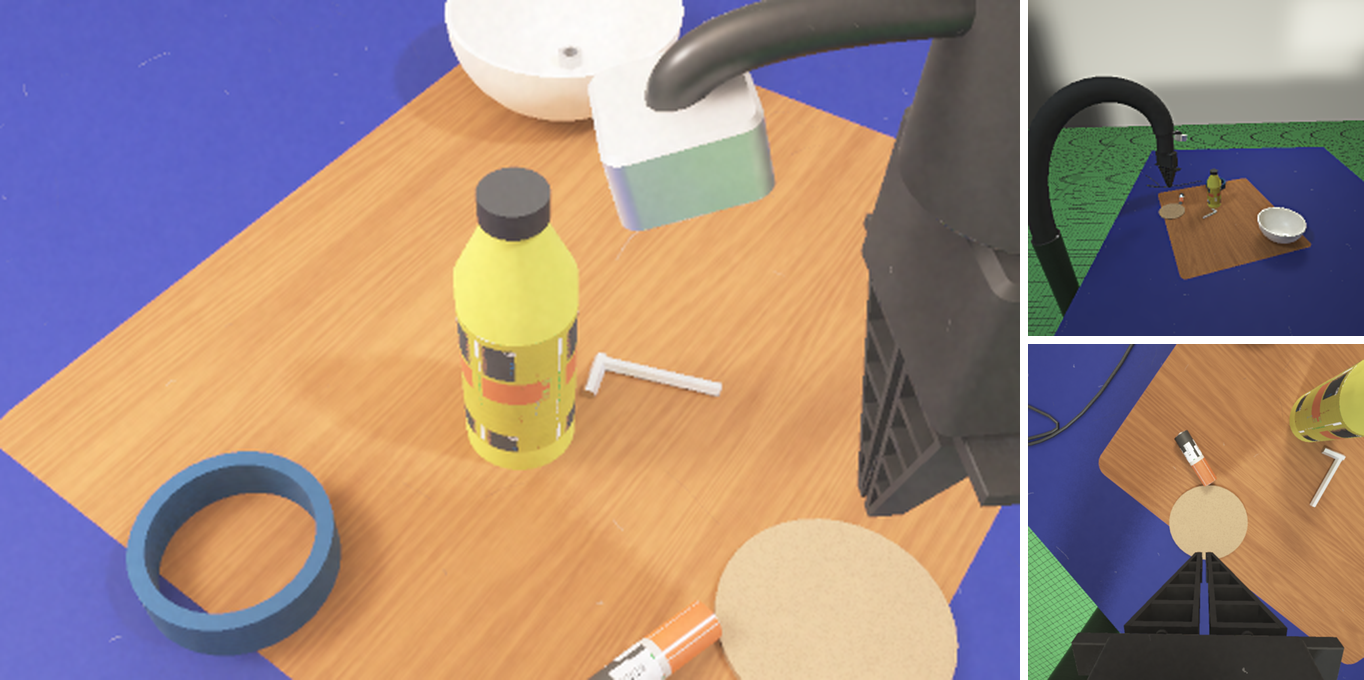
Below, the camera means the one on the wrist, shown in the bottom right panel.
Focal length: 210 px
<question>What is the distance between the camera and the battery at x=1195, y=458? Reply in plain English.</question>
<answer>Maybe 23.9 centimetres.</answer>
<question>Give me the range from the camera to the bottle at x=1331, y=408. Reply in plain English.</question>
<answer>That's 16.2 centimetres.</answer>
<question>Is the hex key at x=1329, y=473 out past 10 centimetres from the camera? Yes or no?</question>
<answer>yes</answer>
<question>How far do you reckon the battery at x=1195, y=458 is from pixel x=1230, y=382? Reply in plain English.</question>
<answer>Roughly 9.1 centimetres in a straight line.</answer>
